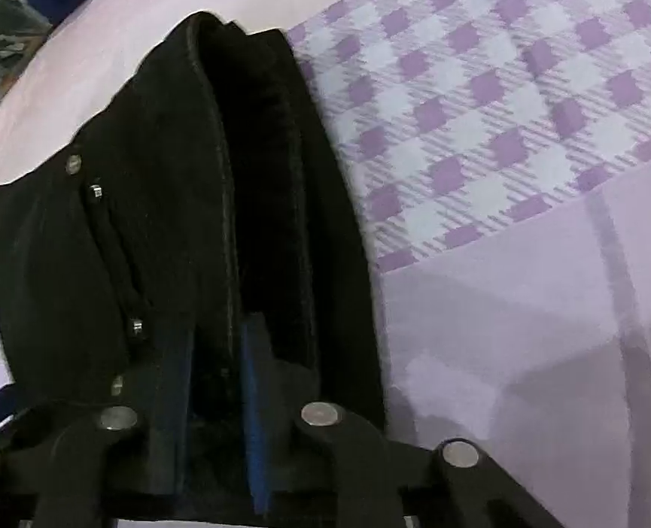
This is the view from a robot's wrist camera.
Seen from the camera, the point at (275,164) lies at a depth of 6.5 inches.
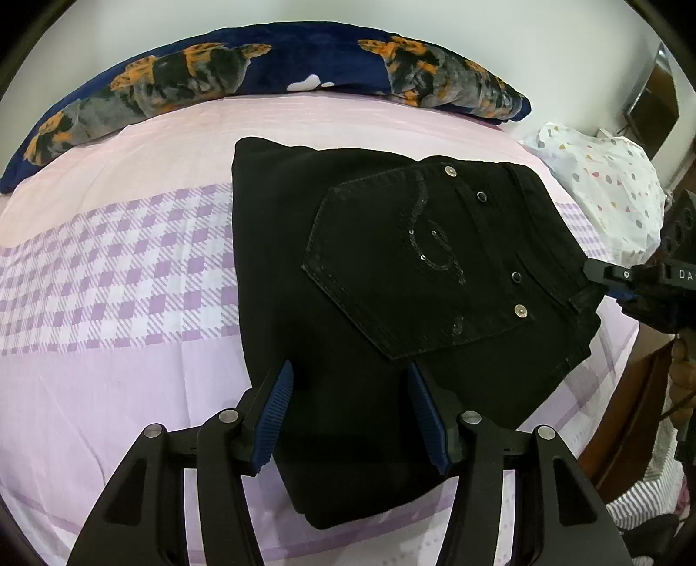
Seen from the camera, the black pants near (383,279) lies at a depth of 5.5 inches.
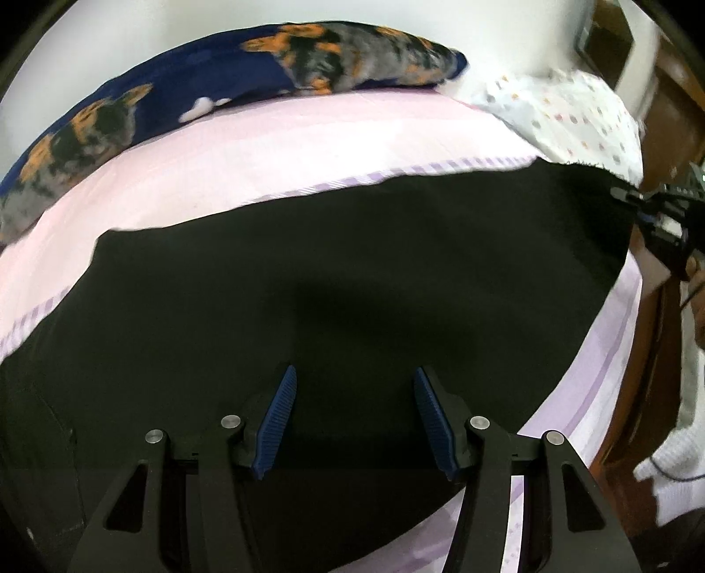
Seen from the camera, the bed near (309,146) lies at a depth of 9.6 inches.
